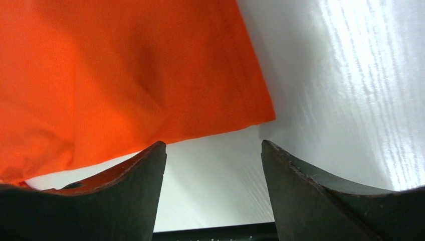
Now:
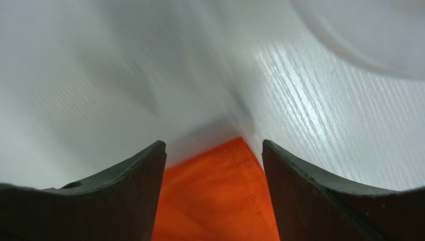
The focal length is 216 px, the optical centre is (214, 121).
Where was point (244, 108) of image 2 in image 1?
out of view
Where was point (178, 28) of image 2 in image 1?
out of view
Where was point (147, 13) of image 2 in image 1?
out of view
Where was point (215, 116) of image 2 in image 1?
out of view
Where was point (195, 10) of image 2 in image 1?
out of view
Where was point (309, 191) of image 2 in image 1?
on the gripper
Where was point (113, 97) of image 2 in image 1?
out of view
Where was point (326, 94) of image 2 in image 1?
out of view
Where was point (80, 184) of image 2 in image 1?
on the gripper
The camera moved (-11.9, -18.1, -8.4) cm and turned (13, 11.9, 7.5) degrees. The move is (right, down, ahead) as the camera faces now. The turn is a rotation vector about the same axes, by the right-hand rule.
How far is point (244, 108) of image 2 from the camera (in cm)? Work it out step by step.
Match in image 1: out of view, so can't triangulate
Depth by eye ≈ 16.3 cm
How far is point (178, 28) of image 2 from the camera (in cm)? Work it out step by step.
Match in image 1: out of view, so can't triangulate
Depth by eye ≈ 14.8 cm
